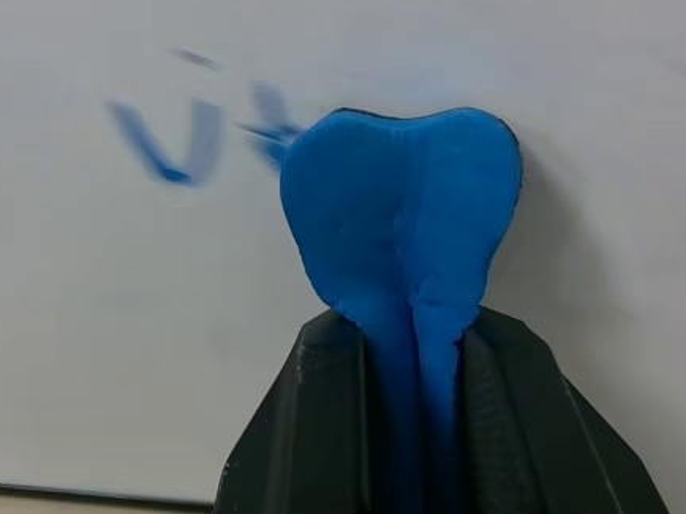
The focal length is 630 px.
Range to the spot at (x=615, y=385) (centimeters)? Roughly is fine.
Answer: 12 centimeters
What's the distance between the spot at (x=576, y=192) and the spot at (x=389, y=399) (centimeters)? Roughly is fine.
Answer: 5 centimeters
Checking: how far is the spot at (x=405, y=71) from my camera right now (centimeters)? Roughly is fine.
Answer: 10 centimeters
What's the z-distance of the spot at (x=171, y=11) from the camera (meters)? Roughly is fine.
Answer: 0.09 meters
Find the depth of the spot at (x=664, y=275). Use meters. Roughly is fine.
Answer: 0.11 meters
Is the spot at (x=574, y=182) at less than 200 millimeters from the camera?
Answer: yes
